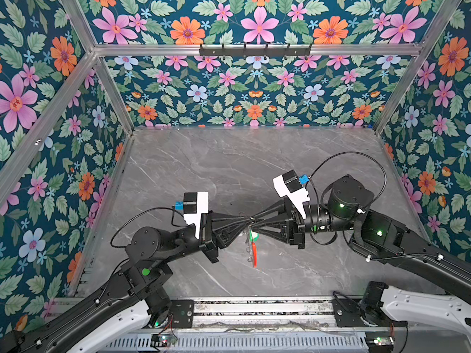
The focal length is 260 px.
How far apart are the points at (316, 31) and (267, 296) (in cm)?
89.1
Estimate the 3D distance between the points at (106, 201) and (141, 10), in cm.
72.0
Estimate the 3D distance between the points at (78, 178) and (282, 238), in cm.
76.1
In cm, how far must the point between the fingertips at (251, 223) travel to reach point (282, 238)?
6.9
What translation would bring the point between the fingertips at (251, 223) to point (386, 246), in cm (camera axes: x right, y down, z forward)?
23.6, 2.0, -7.9
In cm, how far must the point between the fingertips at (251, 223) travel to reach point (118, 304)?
29.1
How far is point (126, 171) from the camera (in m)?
1.091
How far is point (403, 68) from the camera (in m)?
1.032
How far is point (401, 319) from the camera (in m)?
0.613
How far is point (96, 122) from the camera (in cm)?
101.9
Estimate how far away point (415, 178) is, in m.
1.028
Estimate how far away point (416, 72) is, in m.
1.004
